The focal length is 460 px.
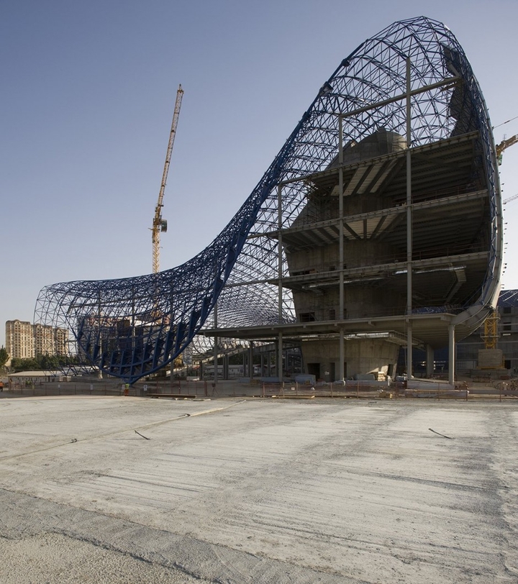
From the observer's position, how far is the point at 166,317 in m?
51.0

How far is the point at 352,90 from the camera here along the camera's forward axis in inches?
1841

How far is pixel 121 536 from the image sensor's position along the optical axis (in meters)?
6.57

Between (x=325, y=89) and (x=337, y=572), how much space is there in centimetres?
4780

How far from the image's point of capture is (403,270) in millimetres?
42062

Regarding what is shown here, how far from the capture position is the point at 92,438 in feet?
48.6

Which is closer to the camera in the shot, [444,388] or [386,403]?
[386,403]

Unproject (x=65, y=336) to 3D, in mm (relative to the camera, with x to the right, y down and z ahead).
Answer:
(-27282, 6249, 65625)

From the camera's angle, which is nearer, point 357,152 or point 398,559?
point 398,559

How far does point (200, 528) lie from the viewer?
6.86 meters

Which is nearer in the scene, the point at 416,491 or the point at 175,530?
the point at 175,530

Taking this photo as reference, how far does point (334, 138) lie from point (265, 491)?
1782 inches

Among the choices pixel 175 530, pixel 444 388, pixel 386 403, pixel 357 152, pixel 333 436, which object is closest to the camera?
pixel 175 530

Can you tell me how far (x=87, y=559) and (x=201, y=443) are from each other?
800 centimetres

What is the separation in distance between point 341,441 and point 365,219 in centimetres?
3202

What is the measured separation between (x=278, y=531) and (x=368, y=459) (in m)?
5.15

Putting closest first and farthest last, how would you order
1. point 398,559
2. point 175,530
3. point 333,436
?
point 398,559 → point 175,530 → point 333,436

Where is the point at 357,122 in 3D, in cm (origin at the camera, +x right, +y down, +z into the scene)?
(1018, -1743, 4781)

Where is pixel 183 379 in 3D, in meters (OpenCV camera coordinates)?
(-10.87, 12.64, 67.19)

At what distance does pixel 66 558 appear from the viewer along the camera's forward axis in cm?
586

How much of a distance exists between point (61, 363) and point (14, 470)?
63134 mm

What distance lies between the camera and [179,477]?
9.77 meters

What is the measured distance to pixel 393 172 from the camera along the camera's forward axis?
147 ft
